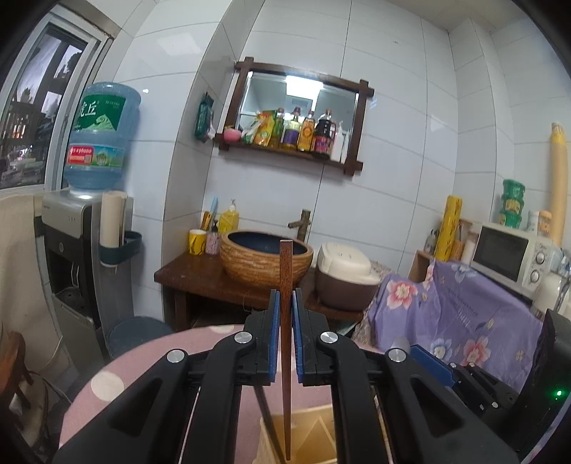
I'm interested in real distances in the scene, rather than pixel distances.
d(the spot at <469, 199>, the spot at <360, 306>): 96.4 cm
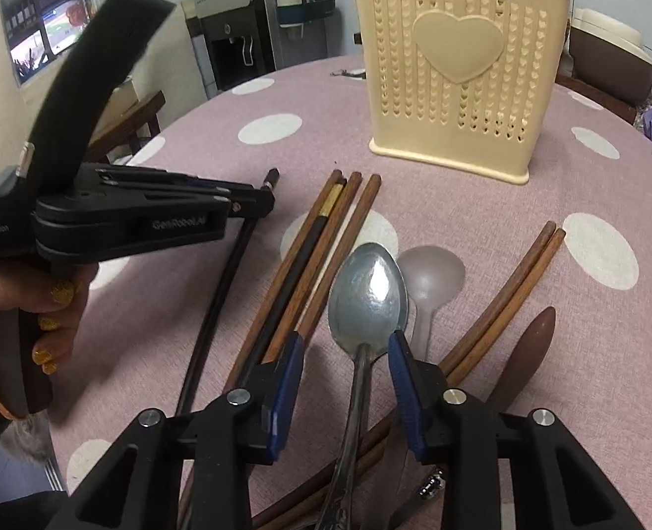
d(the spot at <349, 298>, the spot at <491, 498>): 10.2 cm
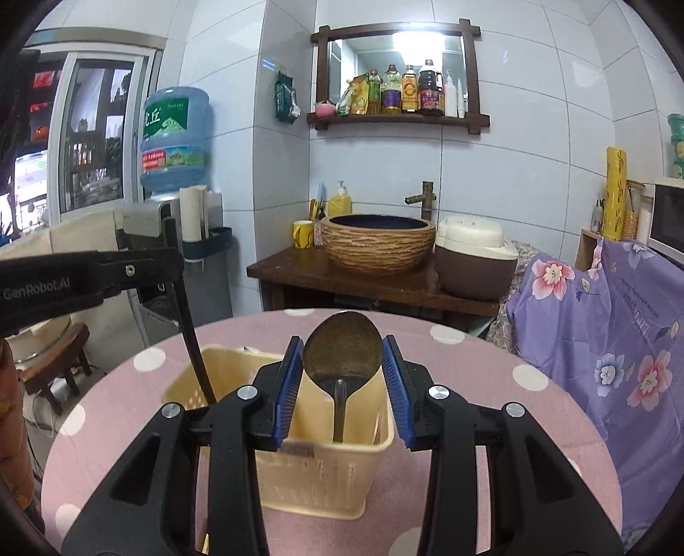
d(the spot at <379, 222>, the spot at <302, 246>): 33.1 cm
